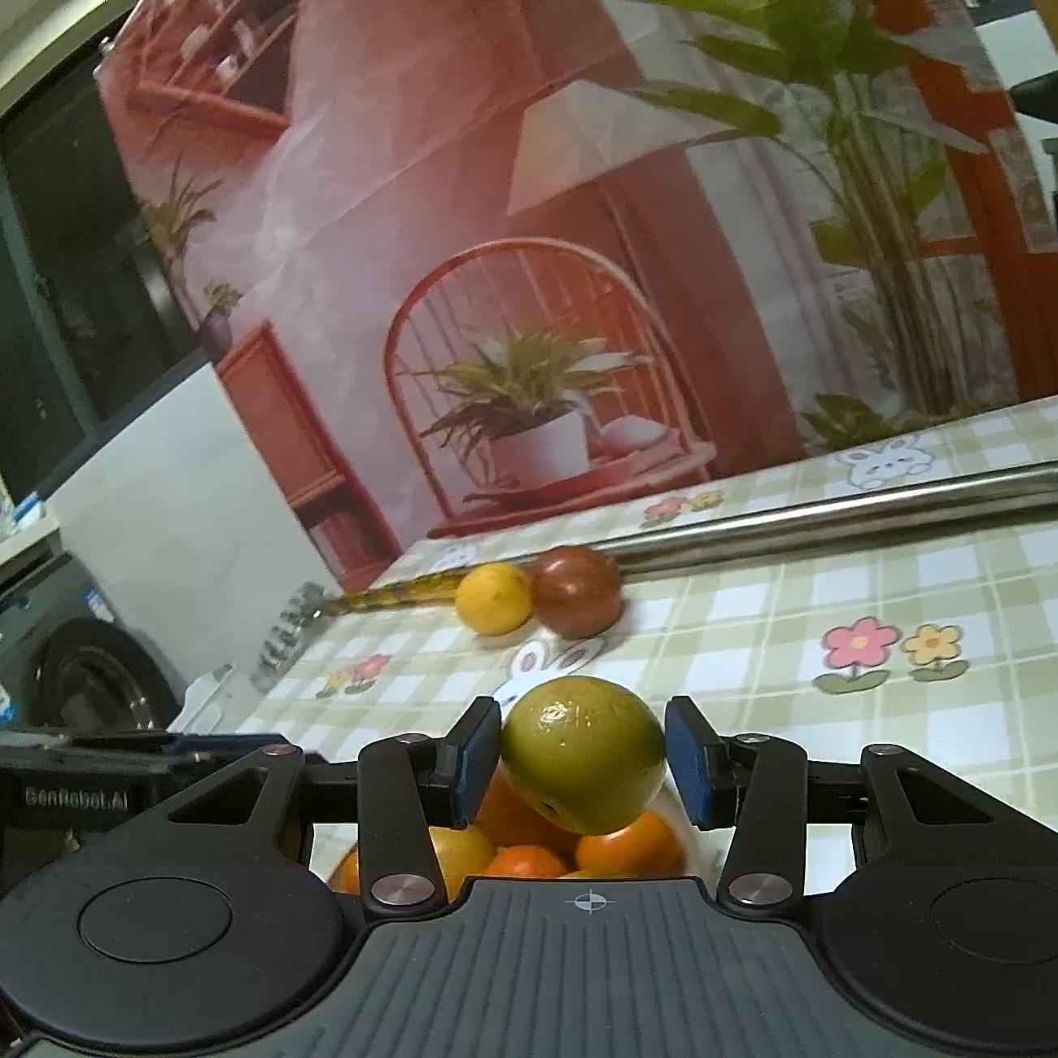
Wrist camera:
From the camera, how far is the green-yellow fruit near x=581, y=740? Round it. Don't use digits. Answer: five inches
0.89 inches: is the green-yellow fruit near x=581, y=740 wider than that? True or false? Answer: true
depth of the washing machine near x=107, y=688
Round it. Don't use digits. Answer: forty-eight inches
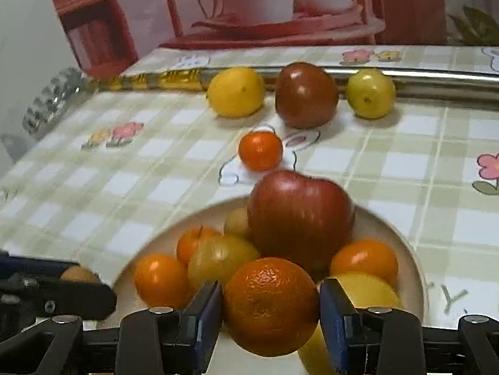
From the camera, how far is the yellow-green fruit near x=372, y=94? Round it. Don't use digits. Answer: sixteen inches
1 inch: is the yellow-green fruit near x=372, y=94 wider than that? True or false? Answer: true
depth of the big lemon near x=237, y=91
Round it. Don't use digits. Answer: seventeen inches
